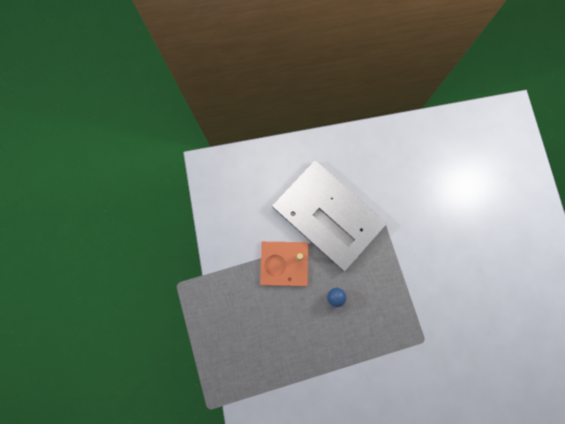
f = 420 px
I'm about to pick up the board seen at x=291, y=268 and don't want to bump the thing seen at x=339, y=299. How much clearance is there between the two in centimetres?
4.5
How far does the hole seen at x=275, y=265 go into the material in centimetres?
0.7
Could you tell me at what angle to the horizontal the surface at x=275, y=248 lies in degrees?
0
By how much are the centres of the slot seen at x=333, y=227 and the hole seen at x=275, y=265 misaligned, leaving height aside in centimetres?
14.7
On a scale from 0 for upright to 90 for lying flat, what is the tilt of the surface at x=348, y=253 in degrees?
90
